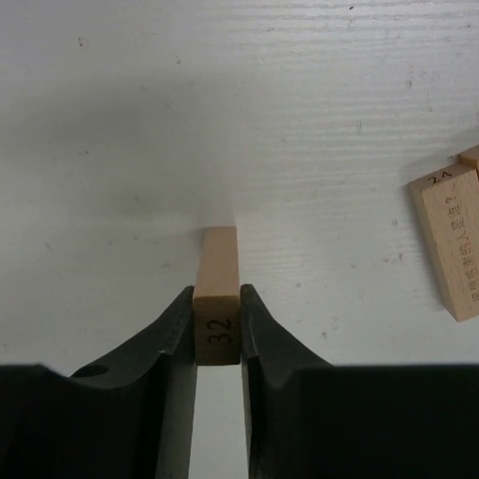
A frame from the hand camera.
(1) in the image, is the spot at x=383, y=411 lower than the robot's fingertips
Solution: Yes.
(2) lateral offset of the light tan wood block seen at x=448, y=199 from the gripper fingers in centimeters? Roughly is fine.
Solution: About 10 centimeters to the right.
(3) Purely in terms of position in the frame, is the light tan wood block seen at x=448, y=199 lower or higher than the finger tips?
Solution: In the frame, the light tan wood block seen at x=448, y=199 appears higher than the finger tips.
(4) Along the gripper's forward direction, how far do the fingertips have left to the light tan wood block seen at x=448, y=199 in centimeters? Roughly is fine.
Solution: Around 4 centimeters to go.
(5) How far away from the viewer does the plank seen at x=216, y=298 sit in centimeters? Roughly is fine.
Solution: The depth is 12 centimeters.
